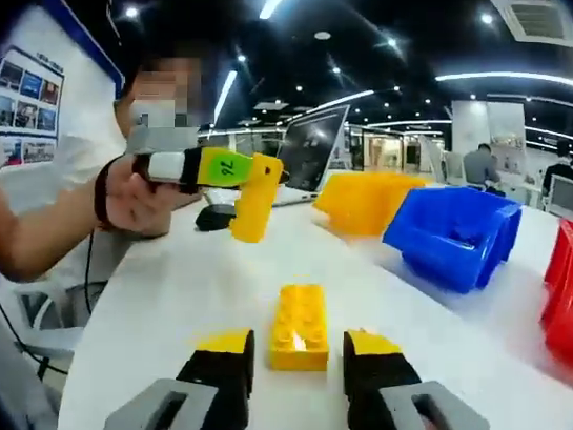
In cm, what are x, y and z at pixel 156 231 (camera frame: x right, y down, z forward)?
(-22.3, 2.5, 33.1)

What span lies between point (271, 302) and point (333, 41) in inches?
143.58

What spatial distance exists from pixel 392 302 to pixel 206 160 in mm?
181

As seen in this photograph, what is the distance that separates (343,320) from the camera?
0.146m

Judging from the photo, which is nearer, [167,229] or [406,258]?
[406,258]

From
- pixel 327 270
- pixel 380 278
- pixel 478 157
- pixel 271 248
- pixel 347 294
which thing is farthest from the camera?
pixel 478 157

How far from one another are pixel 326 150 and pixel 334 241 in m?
0.315

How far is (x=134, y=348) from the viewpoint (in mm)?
111

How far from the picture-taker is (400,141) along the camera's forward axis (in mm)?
4404

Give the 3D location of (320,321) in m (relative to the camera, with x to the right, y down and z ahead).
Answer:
(0.020, 0.063, 0.121)

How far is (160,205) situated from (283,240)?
17.2 cm

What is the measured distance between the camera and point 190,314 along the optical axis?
15.6 cm

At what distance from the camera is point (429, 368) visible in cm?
8.8

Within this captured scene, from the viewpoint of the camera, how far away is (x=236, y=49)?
275.2 centimetres

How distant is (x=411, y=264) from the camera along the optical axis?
20.5cm

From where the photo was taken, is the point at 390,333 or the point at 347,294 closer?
the point at 390,333

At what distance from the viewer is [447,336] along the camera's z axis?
107 mm

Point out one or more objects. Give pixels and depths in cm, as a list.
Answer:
- white table (158, 300): 17.2 cm
- dark mouse (212, 217): 36.1 cm
- laptop (309, 159): 59.7 cm
